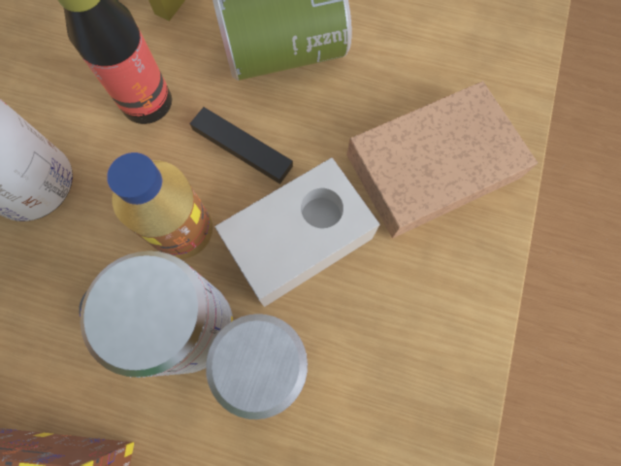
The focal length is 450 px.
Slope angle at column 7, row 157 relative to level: 90°
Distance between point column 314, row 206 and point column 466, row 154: 134 mm
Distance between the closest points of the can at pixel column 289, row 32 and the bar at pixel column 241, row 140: 36 mm
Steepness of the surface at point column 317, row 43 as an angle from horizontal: 72°
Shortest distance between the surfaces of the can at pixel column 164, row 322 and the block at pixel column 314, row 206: 23 mm
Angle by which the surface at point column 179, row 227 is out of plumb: 0°
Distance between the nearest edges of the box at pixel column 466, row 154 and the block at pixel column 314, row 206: 16 mm
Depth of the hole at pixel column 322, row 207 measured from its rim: 23 mm
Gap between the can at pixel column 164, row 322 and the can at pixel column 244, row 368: 13 mm
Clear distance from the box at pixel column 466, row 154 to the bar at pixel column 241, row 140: 50 mm
